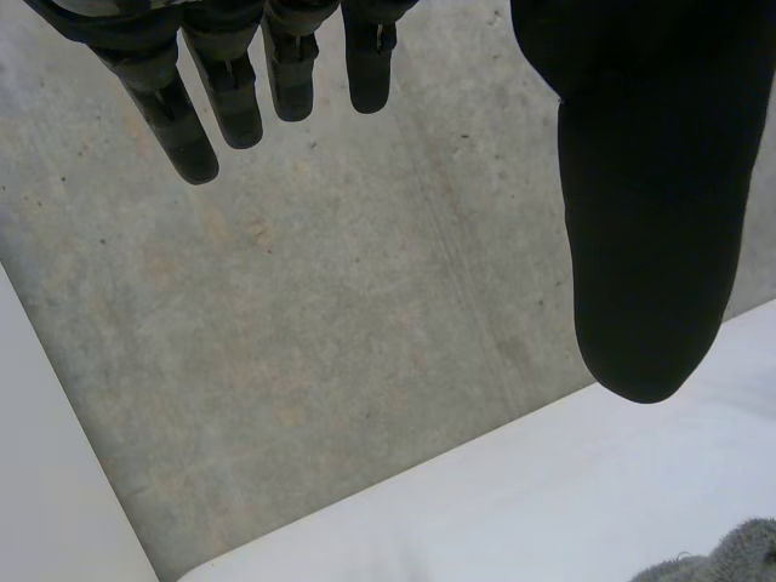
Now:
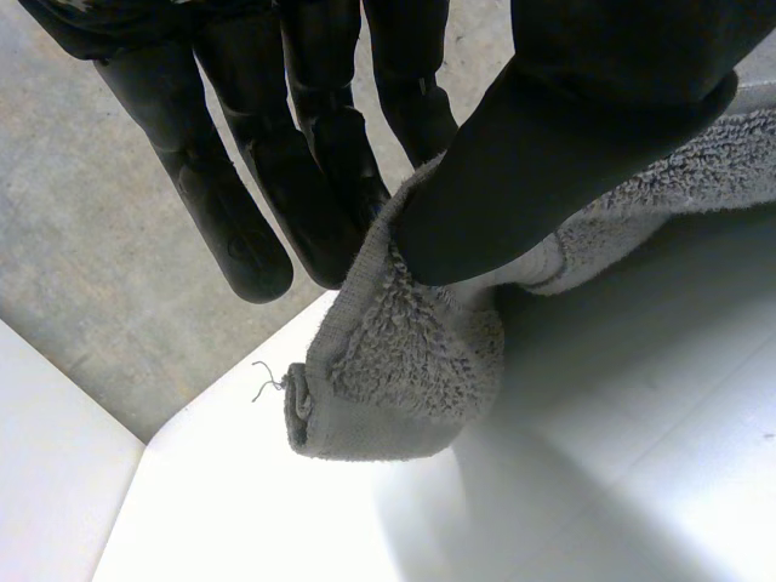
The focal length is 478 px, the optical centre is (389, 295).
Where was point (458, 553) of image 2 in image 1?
out of view
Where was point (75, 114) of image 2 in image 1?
[211, 282]
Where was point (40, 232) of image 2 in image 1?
[147, 370]
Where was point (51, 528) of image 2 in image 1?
out of view
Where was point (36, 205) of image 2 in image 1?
[153, 348]
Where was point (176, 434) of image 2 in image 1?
out of view
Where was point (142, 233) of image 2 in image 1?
[230, 391]
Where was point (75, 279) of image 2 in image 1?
[160, 417]
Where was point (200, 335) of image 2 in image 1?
[249, 494]
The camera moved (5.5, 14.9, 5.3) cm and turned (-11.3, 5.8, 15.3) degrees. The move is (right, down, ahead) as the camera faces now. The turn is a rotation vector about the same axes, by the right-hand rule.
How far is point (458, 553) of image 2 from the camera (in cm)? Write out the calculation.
In image 1: out of view, so can't triangulate
Depth by eye ≈ 20.3 cm
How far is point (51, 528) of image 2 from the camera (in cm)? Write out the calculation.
In image 1: out of view, so can't triangulate
Depth by eye ≈ 43.3 cm
